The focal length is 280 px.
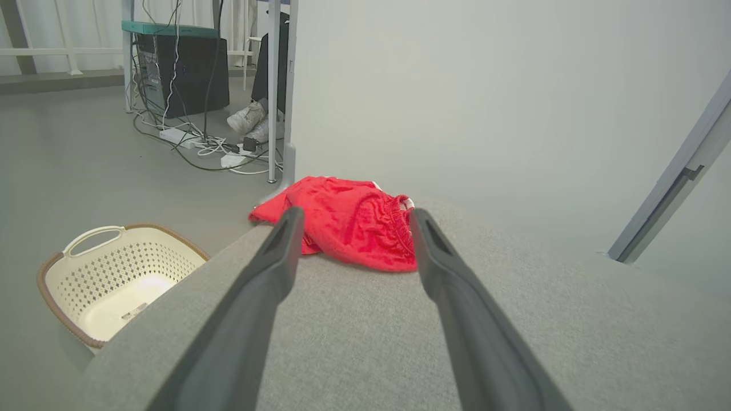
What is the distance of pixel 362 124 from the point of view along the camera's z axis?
2.823 feet

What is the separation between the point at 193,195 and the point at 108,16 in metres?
2.277

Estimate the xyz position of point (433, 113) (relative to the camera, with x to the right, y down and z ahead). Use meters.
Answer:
(0.186, -0.226, 0.750)

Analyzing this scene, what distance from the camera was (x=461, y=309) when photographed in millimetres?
66

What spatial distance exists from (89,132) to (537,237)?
228.9cm

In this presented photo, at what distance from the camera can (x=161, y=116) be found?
1824 millimetres

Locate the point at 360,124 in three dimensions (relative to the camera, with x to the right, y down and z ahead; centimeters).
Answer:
(-1.4, -22.5, 86.1)

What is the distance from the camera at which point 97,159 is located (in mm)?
1334

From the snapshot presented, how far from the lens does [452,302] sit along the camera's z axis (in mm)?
68

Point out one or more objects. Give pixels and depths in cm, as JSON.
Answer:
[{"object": "black computer tower", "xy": [183, 75], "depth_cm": 177.3}]

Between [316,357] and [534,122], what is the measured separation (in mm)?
687

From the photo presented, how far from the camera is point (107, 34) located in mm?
2239

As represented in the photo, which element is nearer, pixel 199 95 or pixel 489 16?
pixel 489 16

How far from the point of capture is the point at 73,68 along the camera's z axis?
211.2cm

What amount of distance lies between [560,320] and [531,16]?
2.030 ft

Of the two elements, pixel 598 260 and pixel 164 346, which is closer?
pixel 164 346

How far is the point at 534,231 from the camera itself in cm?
73.5

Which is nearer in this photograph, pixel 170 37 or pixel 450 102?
pixel 450 102
